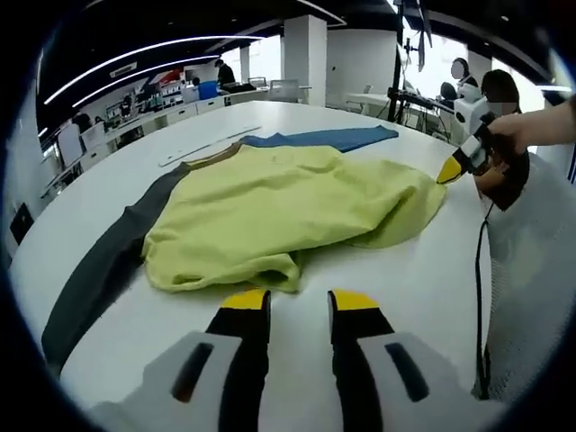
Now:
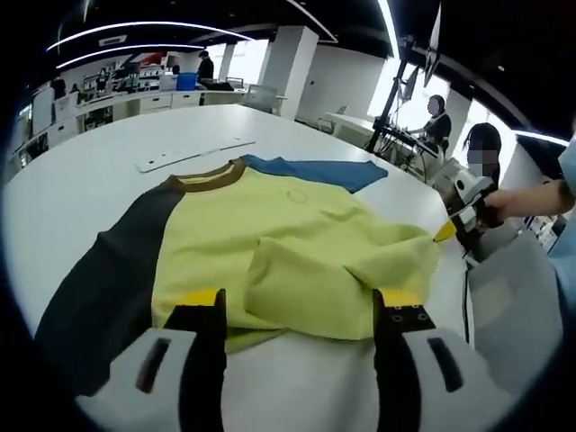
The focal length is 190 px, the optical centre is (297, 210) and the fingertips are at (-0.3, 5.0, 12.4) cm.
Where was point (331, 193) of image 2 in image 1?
[319, 152]
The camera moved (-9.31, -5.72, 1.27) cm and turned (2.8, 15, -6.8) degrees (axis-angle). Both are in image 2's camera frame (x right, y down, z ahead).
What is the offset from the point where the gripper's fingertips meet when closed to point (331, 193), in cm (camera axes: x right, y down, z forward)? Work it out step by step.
Match in image 1: (319, 152)
Lens distortion: small
Without the rotation = (319, 152) rotated by (-2.8, -15, 6.8) degrees = (275, 162)
Disparity in x = 275 − 331 = -56 px
Pixels from centre = 275 − 297 = -22 px
Depth = (focal length × move right − pixels from centre × move ahead) / disparity = (190 × (-9.31) − (-22) × 1.27) / (-56) = (-1768.9 − (-27.94)) / (-56) = -1740.96 / (-56) = 31.1 cm
Right of the camera ≈ 5.7 cm
Down from the camera ≈ -2.9 cm
Offset = (right, down, depth) − fingertips = (5.7, -2.9, 31.1) − (-0.3, 5.0, 12.4) = (6.0, -7.9, 18.7) cm
Between the fingers? no
